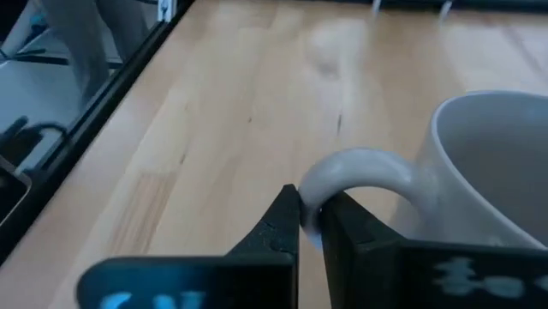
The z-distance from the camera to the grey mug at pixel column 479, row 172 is 139 mm.
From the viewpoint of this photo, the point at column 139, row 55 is 347 mm away.
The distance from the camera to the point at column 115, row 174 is 232 mm.
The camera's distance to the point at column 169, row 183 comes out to 227 mm.
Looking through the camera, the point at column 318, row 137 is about 262 mm away.
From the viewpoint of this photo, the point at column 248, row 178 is 231 mm away.
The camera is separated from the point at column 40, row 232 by 198 mm.
